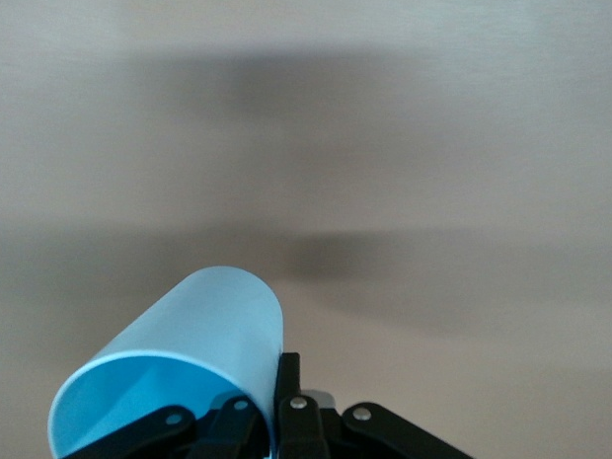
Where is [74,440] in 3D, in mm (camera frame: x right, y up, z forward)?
(-83, -76, 135)

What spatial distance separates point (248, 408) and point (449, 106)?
0.561 feet

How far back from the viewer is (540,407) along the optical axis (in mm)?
269

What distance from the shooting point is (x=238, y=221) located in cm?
24.4

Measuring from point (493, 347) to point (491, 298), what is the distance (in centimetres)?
4.0

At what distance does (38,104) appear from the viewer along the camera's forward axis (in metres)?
0.23

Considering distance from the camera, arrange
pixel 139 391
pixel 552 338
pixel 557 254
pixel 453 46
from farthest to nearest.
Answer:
1. pixel 552 338
2. pixel 557 254
3. pixel 453 46
4. pixel 139 391

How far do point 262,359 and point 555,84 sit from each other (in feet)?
0.62

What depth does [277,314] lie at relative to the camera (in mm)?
176

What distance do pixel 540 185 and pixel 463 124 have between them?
5.5cm

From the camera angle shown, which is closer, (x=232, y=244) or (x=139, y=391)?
(x=139, y=391)

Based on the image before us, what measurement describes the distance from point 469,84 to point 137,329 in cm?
18.7

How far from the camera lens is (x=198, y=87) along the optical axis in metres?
0.21

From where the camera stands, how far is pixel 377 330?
0.861ft

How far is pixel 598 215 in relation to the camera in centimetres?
20.9

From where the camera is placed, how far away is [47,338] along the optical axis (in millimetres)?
317

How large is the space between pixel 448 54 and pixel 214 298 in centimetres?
16.0

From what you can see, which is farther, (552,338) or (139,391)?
(552,338)

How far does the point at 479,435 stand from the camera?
28.9cm

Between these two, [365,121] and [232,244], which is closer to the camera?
[365,121]

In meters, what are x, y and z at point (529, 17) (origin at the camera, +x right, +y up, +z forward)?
(0.104, 0.099, 0.176)

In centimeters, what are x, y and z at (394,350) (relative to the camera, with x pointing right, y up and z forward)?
(6.2, -8.5, 26.8)

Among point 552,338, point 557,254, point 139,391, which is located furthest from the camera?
point 552,338
